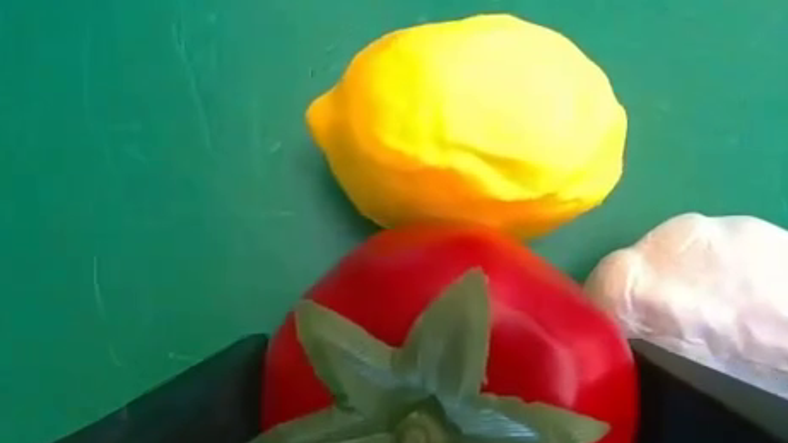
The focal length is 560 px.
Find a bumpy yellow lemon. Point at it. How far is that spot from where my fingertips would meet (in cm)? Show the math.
Where the fingertips would meet: pixel (451, 361), depth ≈ 10.9 cm
Bumpy yellow lemon: pixel (472, 118), depth ≈ 10.6 cm
Forward = object depth - fingertip depth = 10.6 - 10.9 = -0.3 cm
Right of the fingertips ≈ 0.4 cm
Down from the fingertips ≈ -4.7 cm
Distance = √(forward² + right² + down²) = √((-0.3)² + 0.4² + (-4.7)²) = 4.7 cm
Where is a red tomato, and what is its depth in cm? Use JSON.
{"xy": [445, 409], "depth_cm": 7.5}
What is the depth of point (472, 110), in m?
0.11
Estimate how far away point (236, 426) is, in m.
0.09
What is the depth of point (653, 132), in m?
0.16
